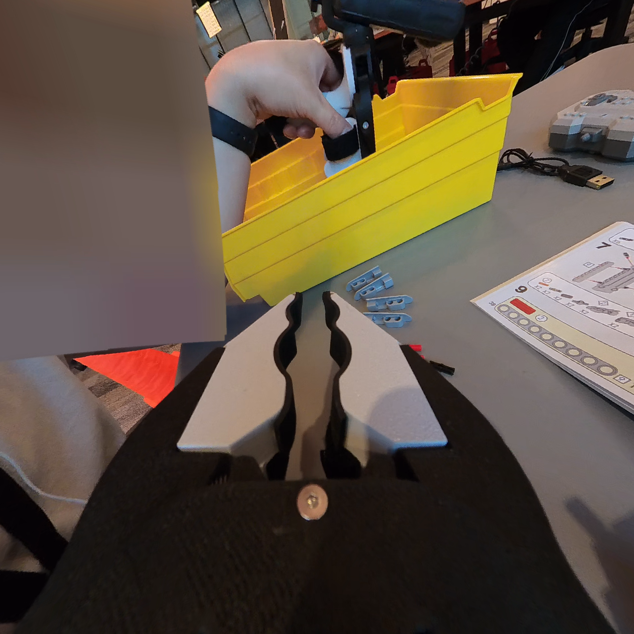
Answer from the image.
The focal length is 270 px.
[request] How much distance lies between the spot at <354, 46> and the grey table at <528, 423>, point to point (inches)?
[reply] 12.3 in
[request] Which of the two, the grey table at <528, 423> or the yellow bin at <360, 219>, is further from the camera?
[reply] The yellow bin
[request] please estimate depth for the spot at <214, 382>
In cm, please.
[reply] 8.0 cm
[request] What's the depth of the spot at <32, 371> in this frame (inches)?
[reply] 7.7 in
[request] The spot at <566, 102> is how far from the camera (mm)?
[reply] 353 mm
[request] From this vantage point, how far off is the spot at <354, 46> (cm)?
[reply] 22.9 cm
